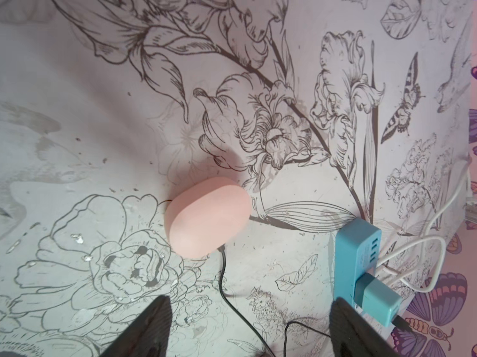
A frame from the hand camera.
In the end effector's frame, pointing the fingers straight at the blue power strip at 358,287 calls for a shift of 13.7 centimeters to the right and 14.4 centimeters down.
